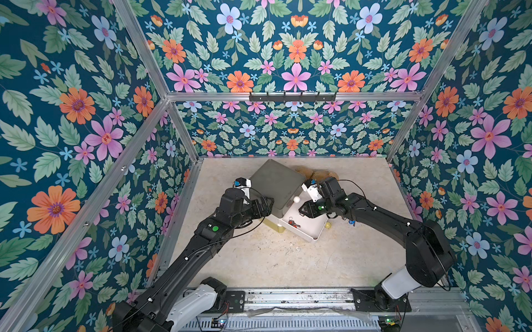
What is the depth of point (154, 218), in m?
0.906
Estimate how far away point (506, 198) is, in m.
0.626
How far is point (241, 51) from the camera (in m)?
0.812
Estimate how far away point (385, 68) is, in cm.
86.6
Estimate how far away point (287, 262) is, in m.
0.849
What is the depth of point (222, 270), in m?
0.837
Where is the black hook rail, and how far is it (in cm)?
(268, 97), 94.0 cm
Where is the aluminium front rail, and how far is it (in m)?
(273, 309), 0.740 m
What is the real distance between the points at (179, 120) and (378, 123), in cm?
104.8
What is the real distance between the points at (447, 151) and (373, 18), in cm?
59.7
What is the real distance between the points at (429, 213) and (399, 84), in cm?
61.3
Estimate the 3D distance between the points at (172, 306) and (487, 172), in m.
0.999
